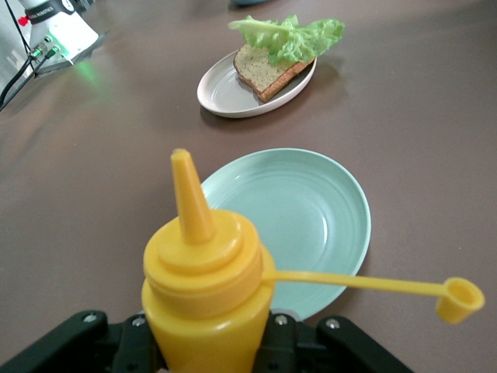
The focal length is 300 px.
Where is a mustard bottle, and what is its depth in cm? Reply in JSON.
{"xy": [206, 297], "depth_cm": 8.9}
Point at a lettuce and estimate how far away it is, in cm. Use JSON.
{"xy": [292, 42], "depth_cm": 43.7}
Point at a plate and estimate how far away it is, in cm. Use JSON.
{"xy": [306, 206], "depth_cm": 31.3}
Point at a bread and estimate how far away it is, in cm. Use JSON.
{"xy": [266, 78], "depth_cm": 45.2}
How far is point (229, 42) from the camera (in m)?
0.642
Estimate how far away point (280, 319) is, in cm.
11.7
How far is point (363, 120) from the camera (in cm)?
37.2
